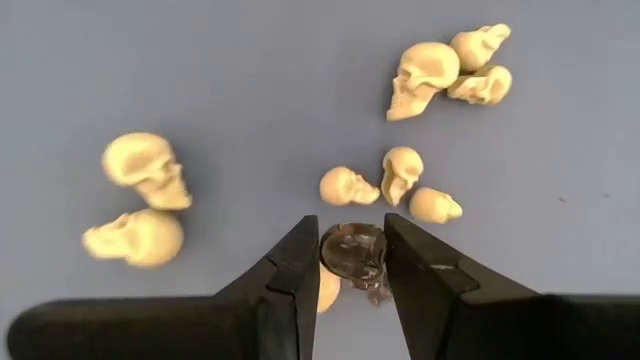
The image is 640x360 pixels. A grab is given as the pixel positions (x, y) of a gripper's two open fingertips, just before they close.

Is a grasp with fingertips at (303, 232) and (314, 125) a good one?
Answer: No

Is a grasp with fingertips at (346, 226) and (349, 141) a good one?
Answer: Yes

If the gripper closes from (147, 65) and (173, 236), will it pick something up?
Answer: No

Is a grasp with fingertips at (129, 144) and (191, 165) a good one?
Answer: No

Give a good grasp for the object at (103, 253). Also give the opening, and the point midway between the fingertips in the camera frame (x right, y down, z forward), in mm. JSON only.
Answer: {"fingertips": [[87, 180], [218, 210]], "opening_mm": 50, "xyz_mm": [-65, 7, 128]}

